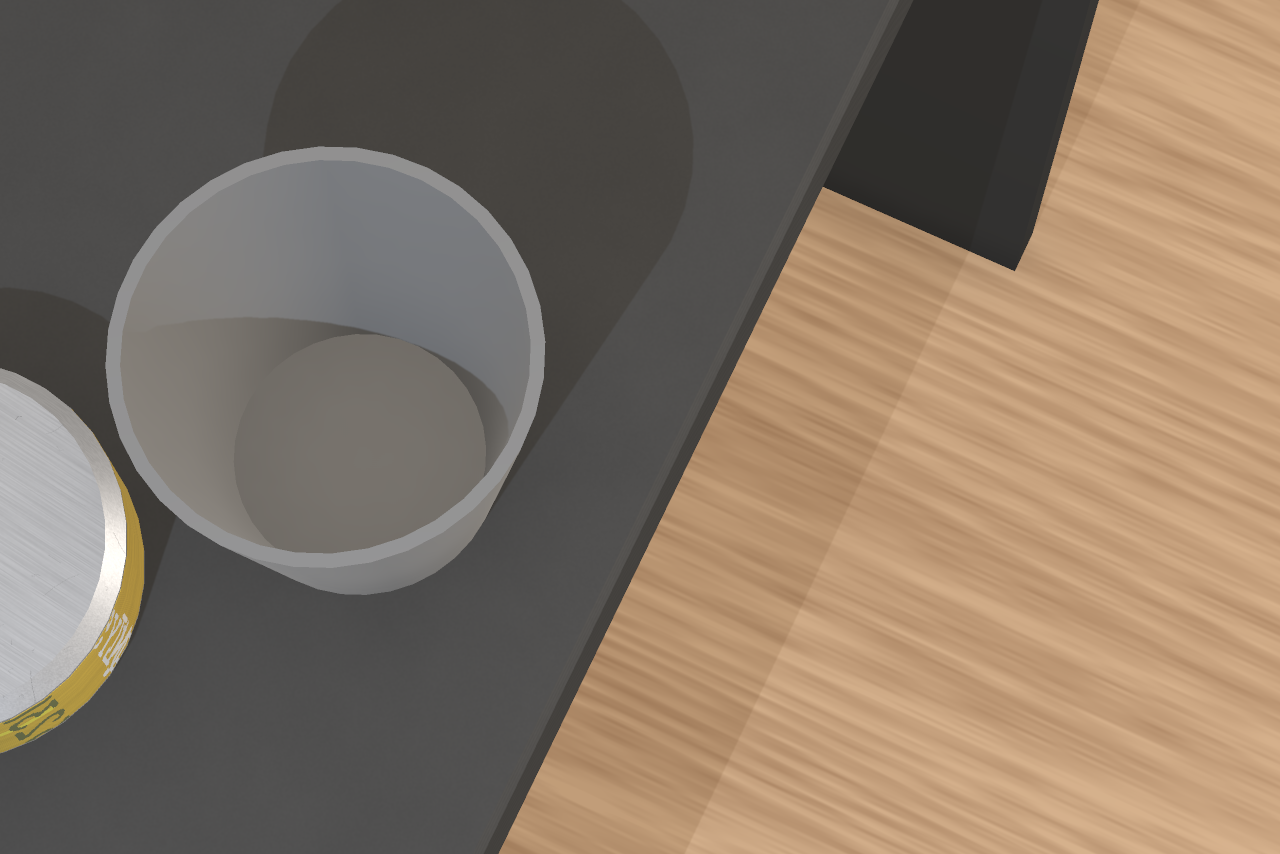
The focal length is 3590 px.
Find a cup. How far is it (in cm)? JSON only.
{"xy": [328, 365], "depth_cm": 81.9}
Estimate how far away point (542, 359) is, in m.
0.736
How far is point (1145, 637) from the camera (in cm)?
160.6
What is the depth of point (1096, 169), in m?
1.666
